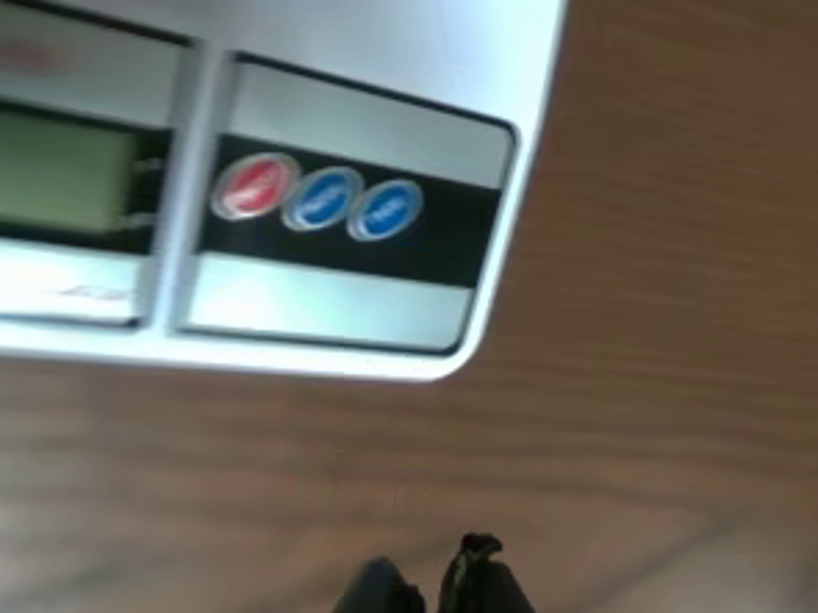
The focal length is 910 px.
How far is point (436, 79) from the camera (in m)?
0.19
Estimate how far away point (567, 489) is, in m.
0.26
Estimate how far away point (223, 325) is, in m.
0.18
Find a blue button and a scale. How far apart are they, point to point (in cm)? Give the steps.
Blue button: at (331, 187), depth: about 18.3 cm
Scale: at (73, 128), depth: about 15.6 cm
Gap across the image: about 4.2 cm
Depth gap = 18.3 - 15.6 = 2.7 cm
Total distance = sqrt(gap across the image^2 + depth gap^2) = sqrt(4.2^2 + 2.7^2) = 5.0 cm
